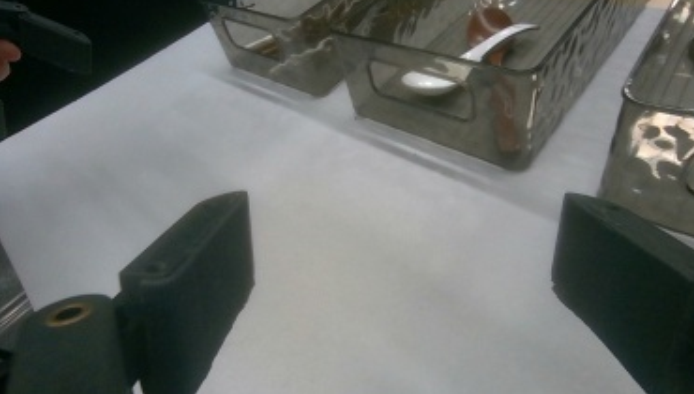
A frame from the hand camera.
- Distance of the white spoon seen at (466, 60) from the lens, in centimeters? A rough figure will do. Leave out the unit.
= 22
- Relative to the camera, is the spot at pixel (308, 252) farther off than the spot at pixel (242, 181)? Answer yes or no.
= no
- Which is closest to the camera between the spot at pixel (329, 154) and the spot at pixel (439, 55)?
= spot at pixel (439, 55)
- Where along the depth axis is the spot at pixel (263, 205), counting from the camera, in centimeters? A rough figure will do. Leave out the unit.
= 30
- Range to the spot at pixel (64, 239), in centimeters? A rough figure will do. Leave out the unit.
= 33
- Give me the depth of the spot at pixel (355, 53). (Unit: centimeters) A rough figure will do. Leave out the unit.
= 28
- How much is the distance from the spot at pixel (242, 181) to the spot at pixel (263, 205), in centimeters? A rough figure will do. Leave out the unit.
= 4
